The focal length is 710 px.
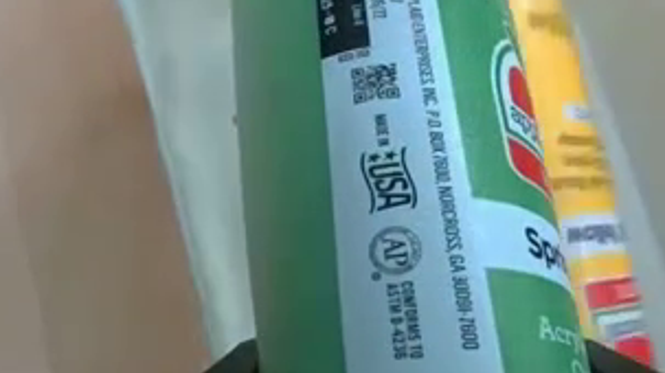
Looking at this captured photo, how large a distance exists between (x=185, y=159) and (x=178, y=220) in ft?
0.060

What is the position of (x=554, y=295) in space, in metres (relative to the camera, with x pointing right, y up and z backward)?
(0.028, -0.014, -0.087)

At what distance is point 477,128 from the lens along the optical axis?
0.094 m

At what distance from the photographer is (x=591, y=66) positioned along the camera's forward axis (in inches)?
9.00

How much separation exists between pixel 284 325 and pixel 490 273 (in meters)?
0.026

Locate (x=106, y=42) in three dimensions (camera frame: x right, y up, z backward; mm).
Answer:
(-62, 39, -206)

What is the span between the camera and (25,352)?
17.9cm

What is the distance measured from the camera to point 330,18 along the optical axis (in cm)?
10.2

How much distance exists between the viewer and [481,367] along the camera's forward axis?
78 millimetres

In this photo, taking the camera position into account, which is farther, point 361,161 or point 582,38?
point 582,38

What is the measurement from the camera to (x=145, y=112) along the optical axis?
202 mm

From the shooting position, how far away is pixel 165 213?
0.638 ft

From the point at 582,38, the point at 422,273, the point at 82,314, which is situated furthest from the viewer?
the point at 582,38

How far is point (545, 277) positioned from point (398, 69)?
0.033 m

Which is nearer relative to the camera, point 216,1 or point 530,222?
point 530,222

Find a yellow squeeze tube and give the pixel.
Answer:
(578, 198)

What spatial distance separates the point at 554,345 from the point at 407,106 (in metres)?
0.035

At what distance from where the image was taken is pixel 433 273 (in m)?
0.083
